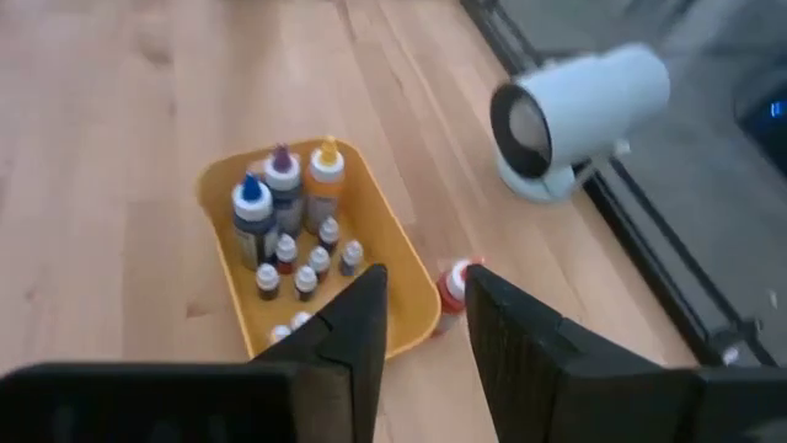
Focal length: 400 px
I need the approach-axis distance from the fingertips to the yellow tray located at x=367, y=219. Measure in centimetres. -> approximately 25.5 centimetres
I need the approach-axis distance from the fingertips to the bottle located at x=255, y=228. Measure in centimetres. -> approximately 19.0 centimetres
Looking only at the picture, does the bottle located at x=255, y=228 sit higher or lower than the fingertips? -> higher
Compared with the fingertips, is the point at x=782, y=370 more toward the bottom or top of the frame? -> bottom
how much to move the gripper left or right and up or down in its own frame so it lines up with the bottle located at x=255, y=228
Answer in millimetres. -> left: 116 millimetres, then down: 59 millimetres
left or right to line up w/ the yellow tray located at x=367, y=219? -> left
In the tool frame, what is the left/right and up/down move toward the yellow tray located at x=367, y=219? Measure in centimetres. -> left: 3.4 centimetres, then down: 7.5 centimetres
